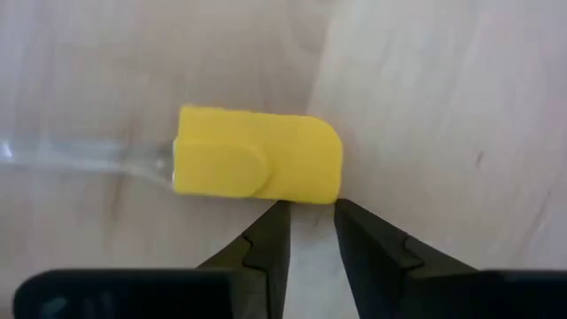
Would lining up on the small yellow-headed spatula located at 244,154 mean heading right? no
